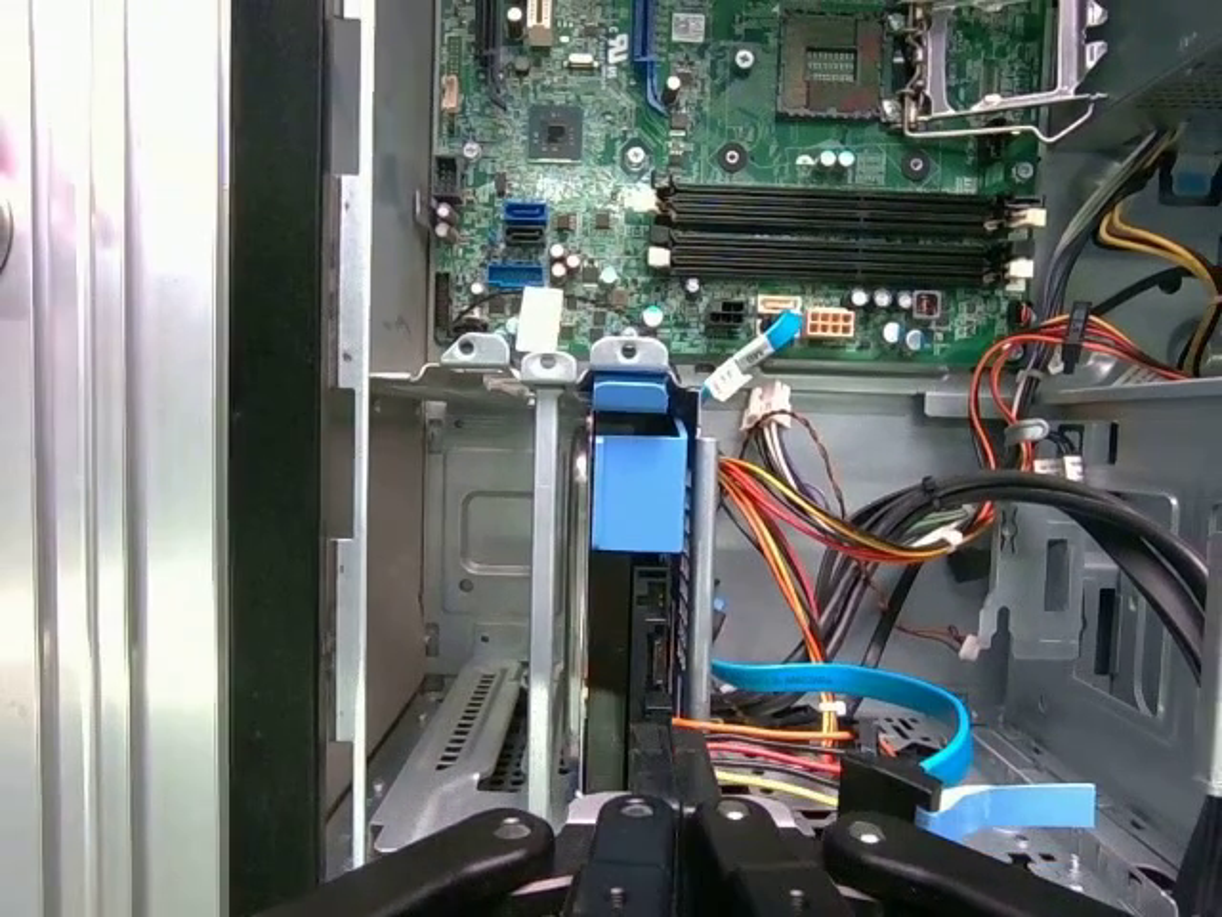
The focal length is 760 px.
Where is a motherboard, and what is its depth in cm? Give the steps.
Position in the image: (697, 167)
Edges: (434, 175), (1034, 184)
Size in the image = √((1034 − 434)² + (184 − 175)²) = 600 px
Actual size ≈ 24.6 cm
Distance = focal length × actual size / size in the image = 760 × 24.6 / 600 = 31.2 cm
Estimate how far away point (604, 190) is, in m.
0.31
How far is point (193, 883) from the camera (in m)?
0.34
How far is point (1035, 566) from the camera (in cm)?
27.4
